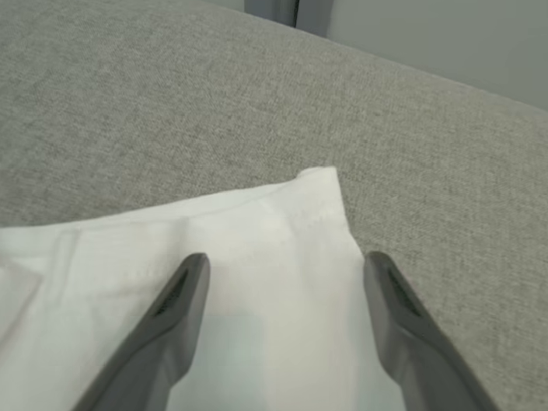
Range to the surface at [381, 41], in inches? 19.1 in
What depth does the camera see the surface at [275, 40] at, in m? 0.150 m
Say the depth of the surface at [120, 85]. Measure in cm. 13.2 cm
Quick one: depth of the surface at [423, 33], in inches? 18.0 in
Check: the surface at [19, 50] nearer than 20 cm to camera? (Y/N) Y
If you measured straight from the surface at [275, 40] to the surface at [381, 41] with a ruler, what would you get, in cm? 38.5 cm
